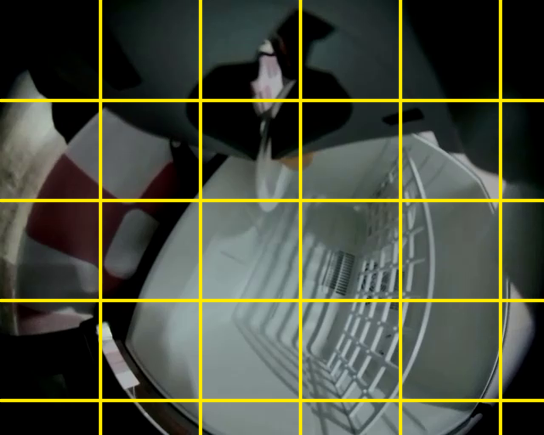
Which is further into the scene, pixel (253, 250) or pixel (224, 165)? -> Pixel (253, 250) is farther.
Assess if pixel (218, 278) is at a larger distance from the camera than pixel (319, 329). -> No
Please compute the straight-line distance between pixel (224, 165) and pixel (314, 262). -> I'd say 24.1 cm.
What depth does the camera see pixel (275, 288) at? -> About 24.0 cm.
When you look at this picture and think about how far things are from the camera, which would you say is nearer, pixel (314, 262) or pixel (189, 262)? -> The closer one is pixel (189, 262).
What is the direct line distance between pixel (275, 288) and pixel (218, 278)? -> My estimate is 13.6 cm.
